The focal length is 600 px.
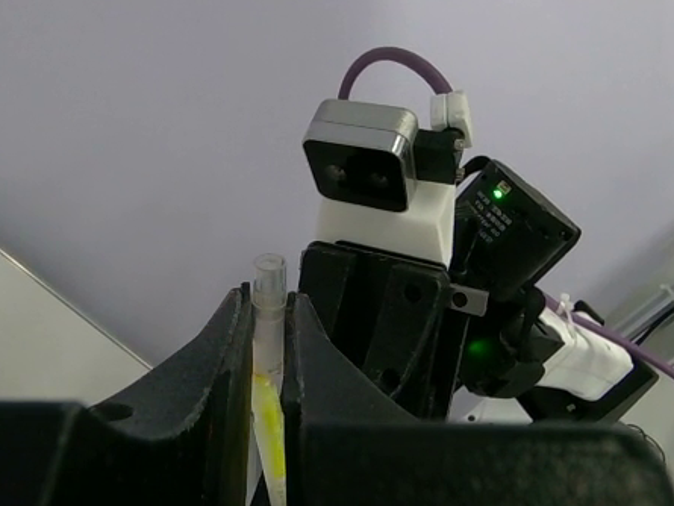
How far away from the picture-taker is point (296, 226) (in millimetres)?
779

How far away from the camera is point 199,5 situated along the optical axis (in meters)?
0.67

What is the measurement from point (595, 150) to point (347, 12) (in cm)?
37.1

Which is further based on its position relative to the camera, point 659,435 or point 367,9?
point 659,435

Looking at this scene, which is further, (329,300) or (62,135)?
(62,135)

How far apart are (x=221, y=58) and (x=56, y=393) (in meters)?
0.42

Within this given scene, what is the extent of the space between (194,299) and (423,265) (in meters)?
0.61

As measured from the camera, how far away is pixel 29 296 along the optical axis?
67.4cm

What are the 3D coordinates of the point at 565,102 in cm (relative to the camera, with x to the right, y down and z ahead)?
(28.8, -19.1, 76.2)

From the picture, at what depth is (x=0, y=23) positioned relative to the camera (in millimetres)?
649

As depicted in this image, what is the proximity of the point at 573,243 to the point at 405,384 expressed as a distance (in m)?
0.15

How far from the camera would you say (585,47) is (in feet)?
2.42

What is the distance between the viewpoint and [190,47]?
26.89 inches

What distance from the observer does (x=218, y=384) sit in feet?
0.28

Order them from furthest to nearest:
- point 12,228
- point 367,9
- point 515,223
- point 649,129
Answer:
point 649,129
point 12,228
point 367,9
point 515,223

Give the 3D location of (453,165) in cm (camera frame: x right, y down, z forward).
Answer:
(4.5, -3.4, 23.5)

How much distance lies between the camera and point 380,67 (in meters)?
0.71

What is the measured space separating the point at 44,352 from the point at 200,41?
39.6cm

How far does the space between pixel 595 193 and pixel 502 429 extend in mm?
852

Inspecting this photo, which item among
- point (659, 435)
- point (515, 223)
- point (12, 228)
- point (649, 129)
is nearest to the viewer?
point (515, 223)

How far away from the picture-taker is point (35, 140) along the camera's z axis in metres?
0.70

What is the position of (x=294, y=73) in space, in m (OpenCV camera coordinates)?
(-0.052, -0.217, 0.708)
